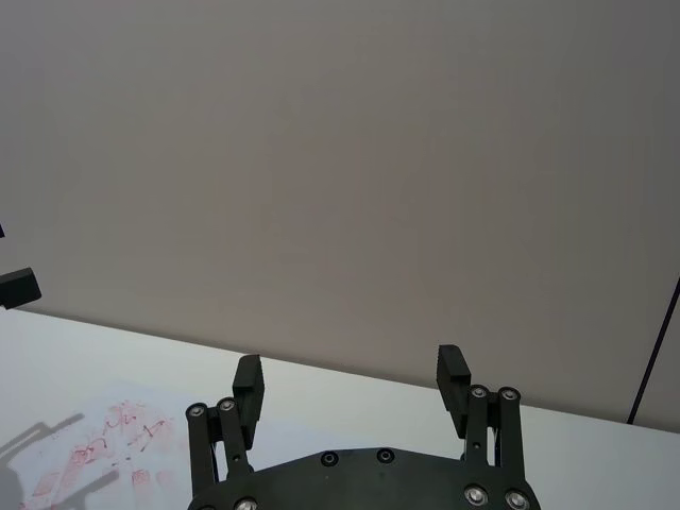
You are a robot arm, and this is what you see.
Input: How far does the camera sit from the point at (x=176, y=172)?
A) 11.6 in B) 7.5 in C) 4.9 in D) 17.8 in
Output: D
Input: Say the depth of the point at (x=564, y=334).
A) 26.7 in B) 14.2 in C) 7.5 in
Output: B
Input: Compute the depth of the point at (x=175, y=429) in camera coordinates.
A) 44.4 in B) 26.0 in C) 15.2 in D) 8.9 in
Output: C
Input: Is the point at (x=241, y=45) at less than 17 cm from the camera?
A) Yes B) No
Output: B
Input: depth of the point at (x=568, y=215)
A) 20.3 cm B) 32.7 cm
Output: B
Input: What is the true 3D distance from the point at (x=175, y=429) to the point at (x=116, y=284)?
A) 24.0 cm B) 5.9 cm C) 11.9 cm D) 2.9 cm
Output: A
